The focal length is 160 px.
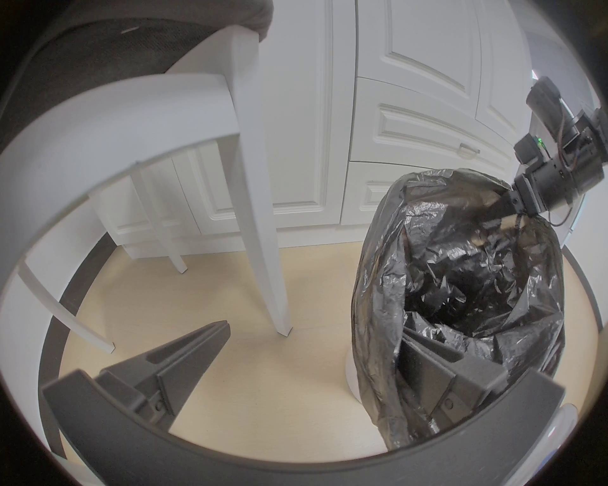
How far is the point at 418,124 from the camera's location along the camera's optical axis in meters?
0.282

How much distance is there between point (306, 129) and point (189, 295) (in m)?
0.495

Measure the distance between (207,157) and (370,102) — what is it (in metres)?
0.364

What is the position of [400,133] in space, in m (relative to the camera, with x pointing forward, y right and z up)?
(0.302, 0.227, 0.255)

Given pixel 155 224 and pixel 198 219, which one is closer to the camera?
pixel 155 224

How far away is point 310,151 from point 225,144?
275 millimetres

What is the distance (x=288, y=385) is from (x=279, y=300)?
0.593 ft

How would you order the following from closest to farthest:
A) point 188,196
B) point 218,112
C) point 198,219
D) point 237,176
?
point 218,112
point 237,176
point 188,196
point 198,219

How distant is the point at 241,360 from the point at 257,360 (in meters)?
0.032

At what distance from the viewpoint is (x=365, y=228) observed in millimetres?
492

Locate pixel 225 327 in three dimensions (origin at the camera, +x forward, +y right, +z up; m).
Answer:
(0.090, -0.049, -0.052)

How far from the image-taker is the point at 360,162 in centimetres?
34.8

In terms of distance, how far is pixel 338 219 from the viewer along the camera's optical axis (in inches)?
17.76

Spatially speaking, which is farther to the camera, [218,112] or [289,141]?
[289,141]

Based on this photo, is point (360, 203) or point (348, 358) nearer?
point (348, 358)

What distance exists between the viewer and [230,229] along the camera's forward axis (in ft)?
1.421

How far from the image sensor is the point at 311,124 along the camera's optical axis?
0.933ft

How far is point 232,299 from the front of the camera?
0.378m

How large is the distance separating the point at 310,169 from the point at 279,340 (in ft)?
1.233

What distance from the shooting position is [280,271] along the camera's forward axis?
0.635 feet

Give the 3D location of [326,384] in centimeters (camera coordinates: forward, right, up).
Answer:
(23.9, 4.2, -25.8)

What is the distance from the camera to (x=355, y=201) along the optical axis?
1.376 ft

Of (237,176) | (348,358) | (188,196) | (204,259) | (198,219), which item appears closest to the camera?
(237,176)
